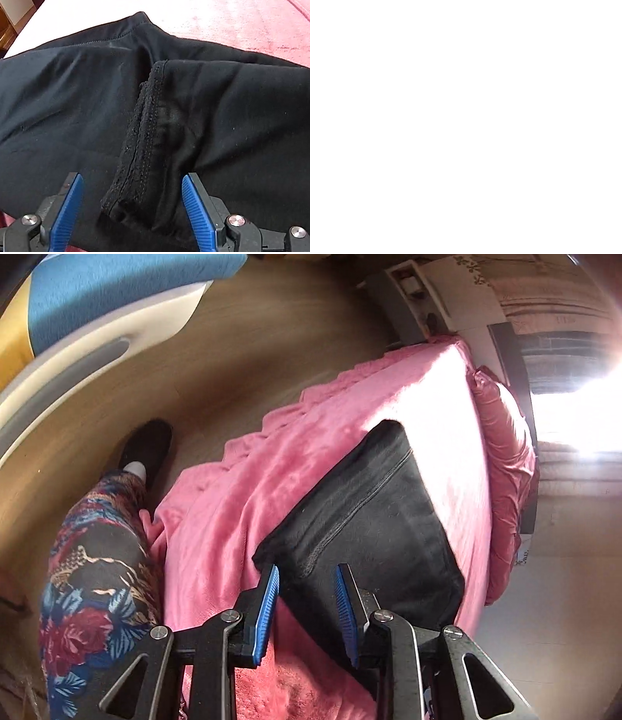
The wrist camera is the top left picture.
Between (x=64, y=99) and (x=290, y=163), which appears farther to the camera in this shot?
(x=64, y=99)

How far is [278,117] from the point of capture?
0.150 m

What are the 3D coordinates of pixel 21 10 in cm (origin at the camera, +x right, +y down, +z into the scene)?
(-88.0, -78.1, 113.6)

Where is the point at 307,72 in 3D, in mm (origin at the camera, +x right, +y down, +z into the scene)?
(131, -43, 152)

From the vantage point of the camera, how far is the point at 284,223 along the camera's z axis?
12.1cm

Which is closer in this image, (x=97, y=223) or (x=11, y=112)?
(x=97, y=223)

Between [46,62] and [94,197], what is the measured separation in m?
0.169

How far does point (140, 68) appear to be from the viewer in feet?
0.664

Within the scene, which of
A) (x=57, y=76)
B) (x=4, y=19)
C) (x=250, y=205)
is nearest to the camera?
(x=250, y=205)

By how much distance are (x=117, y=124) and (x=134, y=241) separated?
9.2 cm

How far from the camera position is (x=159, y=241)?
0.442 feet

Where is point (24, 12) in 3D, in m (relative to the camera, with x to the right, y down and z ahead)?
(-0.871, -0.774, 1.175)

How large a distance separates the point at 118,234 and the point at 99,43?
0.649ft

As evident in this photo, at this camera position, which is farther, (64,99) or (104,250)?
(64,99)

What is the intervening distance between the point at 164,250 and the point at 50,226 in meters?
0.090

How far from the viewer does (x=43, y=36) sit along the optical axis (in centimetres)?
29.2

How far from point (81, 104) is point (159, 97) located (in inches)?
3.04

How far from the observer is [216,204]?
89mm

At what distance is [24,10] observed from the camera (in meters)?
1.172

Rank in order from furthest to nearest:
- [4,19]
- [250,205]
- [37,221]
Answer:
[4,19] > [250,205] > [37,221]

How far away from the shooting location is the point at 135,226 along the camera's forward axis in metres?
0.137

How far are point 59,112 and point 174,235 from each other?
0.148m

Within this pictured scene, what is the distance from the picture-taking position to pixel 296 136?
14.6 centimetres
